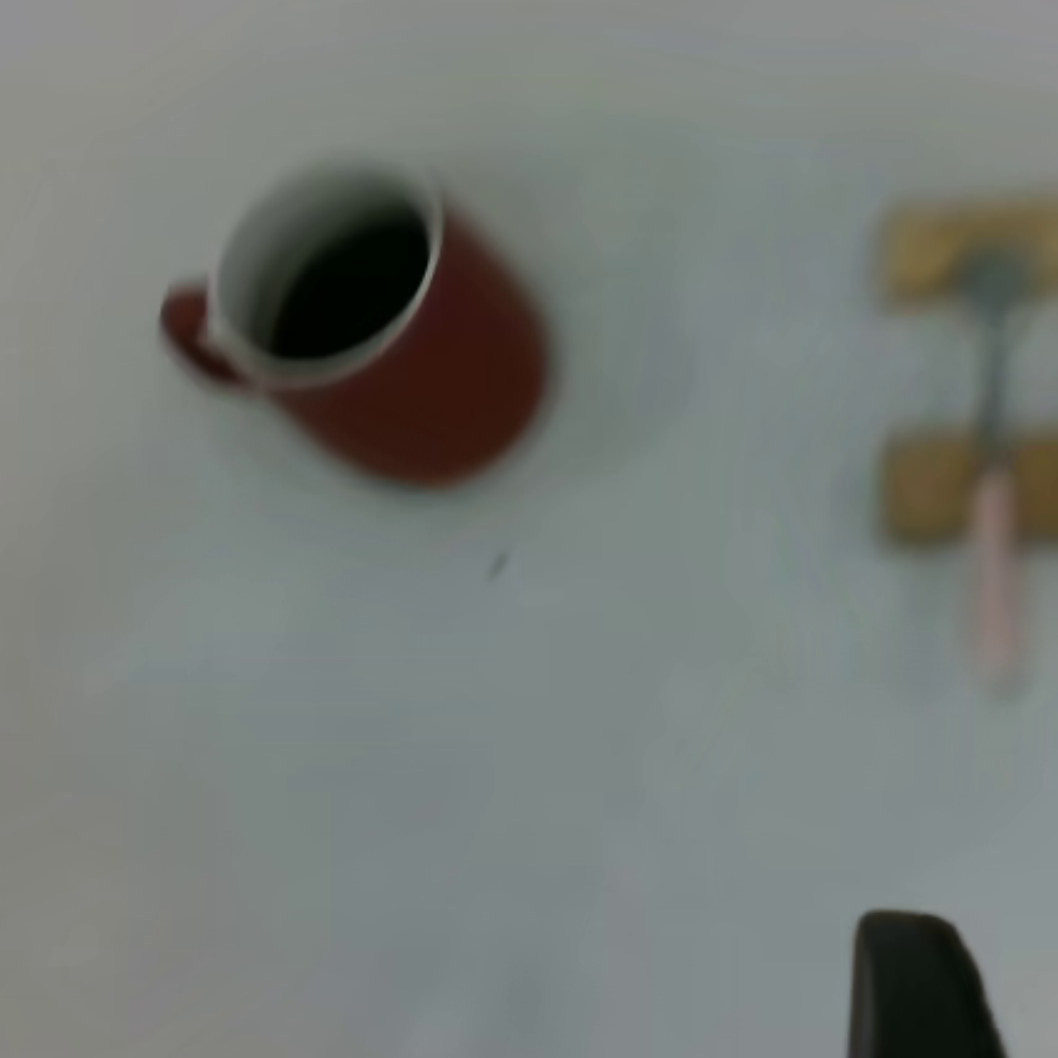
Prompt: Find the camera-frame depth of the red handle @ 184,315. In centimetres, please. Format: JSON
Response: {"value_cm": 53.6}

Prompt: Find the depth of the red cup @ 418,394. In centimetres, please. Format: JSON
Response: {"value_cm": 47.1}

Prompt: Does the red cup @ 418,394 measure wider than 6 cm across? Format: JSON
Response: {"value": true}

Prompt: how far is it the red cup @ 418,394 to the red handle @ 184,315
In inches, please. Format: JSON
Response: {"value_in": 4.6}

